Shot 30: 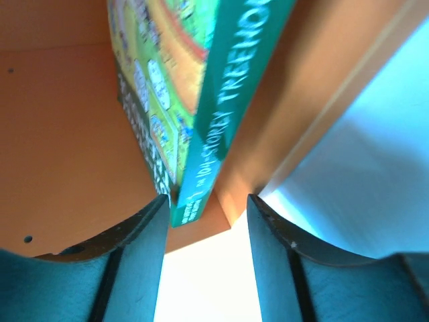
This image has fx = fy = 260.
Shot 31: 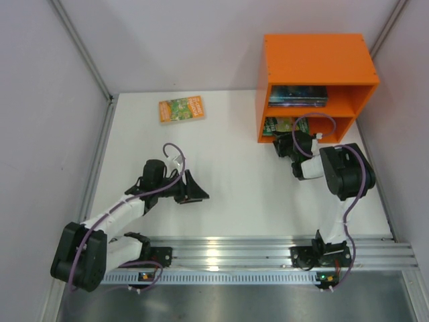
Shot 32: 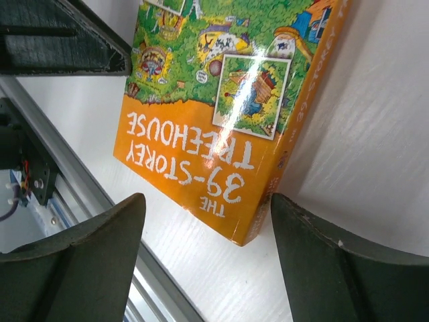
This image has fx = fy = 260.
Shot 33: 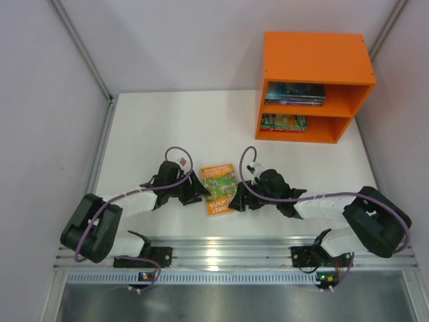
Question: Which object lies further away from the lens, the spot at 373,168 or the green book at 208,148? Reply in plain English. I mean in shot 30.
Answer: I think the green book at 208,148.

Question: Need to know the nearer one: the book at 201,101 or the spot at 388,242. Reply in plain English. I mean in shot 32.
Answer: The spot at 388,242 is nearer the lens.

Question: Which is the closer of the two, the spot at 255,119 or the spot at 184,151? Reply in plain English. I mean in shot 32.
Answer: It's the spot at 255,119.

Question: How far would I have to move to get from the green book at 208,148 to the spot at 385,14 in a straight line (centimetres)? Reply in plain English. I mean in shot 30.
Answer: Straight line: 7.2 centimetres.

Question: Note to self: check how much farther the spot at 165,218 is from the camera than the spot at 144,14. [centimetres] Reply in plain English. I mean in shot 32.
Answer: My estimate is 4.6 centimetres.

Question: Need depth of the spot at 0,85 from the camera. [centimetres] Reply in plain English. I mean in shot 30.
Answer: Around 21.5 centimetres.

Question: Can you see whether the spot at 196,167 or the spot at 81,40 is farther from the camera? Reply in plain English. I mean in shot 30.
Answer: It would be the spot at 81,40.

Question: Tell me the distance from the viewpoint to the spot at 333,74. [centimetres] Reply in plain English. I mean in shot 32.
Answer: The camera is 12.9 centimetres from the spot at 333,74.

